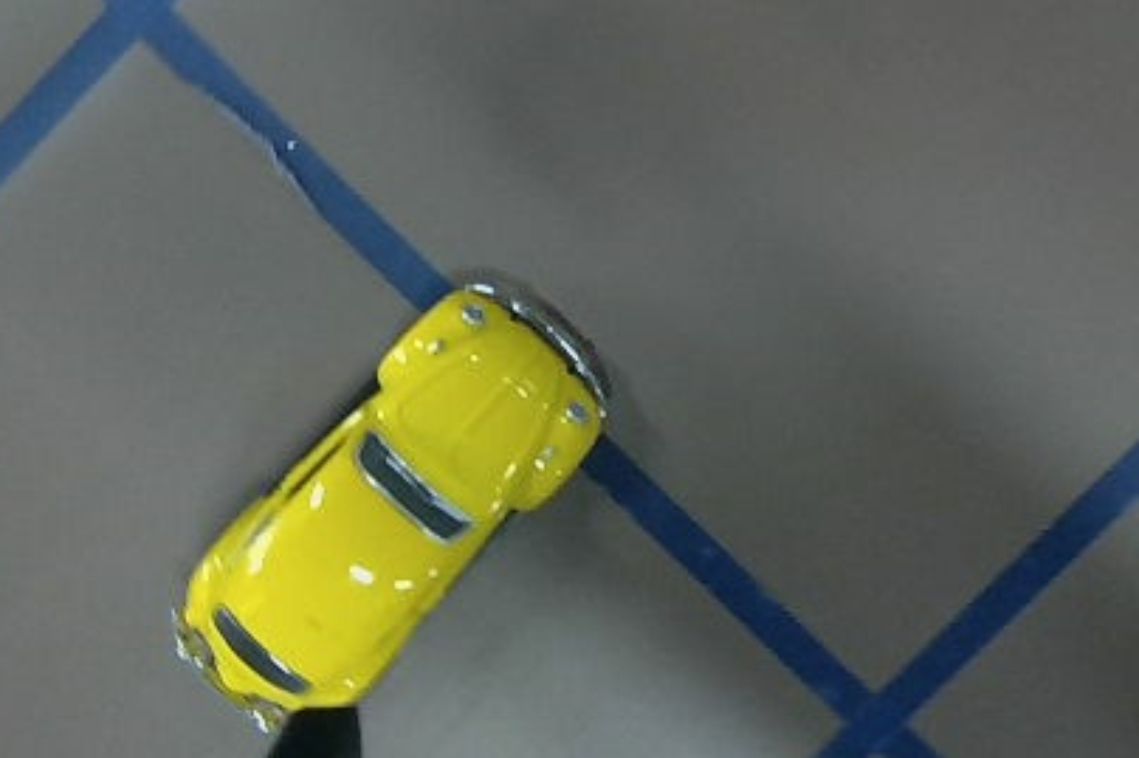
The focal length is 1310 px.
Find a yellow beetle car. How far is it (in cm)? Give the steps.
Location: (483, 418)
Endpoints: (222, 692), (564, 322)
Span in the image = √((564 − 222)² + (692 − 322)²) = 504 px
Actual span ≈ 11.4 cm
Distance from the camera = focal length × actual span / span in the image = 1310 × 11.4 / 504 = 29.6 cm
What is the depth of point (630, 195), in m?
0.306
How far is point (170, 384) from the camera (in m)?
0.313
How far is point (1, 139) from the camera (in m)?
0.307
